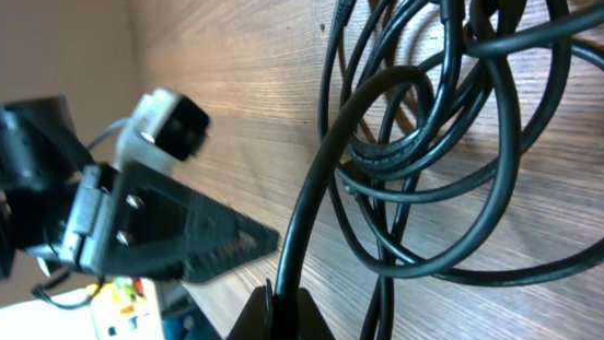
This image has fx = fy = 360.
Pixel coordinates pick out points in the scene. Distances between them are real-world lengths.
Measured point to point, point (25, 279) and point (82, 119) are 13 inches apart.
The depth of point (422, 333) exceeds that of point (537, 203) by 3 inches.
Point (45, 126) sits 9 inches from the camera.
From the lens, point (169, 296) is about 87 inches away.
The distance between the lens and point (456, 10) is 5 inches.
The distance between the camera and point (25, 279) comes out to 24 inches.
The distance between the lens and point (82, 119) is 28 inches.
